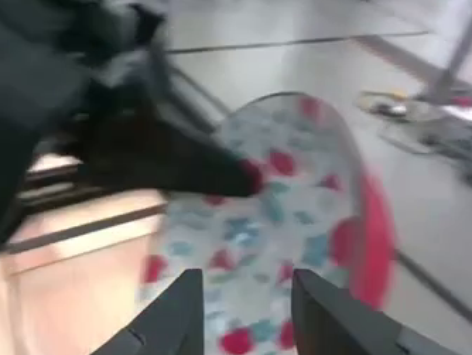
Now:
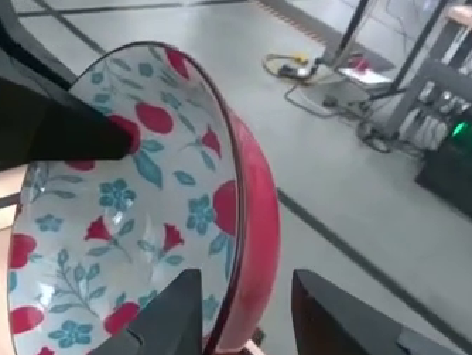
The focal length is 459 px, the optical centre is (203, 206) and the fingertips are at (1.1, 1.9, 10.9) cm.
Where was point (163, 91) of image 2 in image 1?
[292, 136]
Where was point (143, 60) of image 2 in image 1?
[279, 108]
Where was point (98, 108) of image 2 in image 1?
[234, 151]
